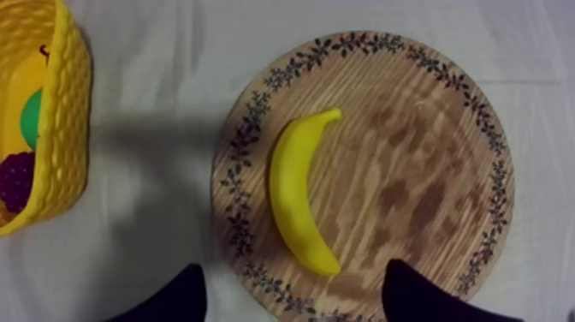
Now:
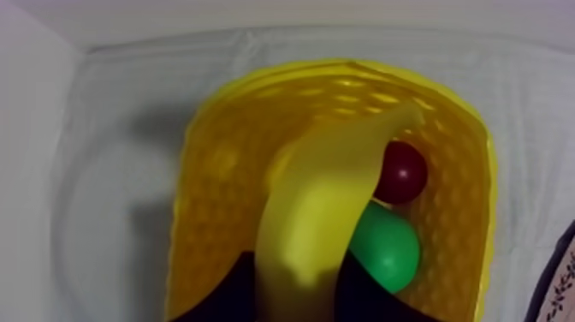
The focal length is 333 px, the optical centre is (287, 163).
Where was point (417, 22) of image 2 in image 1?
out of view
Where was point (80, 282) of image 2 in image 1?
out of view
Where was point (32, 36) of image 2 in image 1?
out of view
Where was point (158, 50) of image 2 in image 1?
out of view
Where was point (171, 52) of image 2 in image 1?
out of view
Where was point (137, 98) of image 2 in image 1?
out of view
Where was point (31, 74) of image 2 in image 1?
out of view
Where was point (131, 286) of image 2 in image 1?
out of view
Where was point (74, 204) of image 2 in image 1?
out of view
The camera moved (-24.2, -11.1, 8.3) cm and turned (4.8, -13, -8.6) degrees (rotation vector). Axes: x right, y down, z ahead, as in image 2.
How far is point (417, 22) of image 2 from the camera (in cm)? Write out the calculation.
Same point in image 1: out of view, so can't triangulate
Estimated depth ≈ 31.4 cm
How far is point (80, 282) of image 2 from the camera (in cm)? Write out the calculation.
Same point in image 1: out of view, so can't triangulate
Estimated depth ≈ 33.1 cm
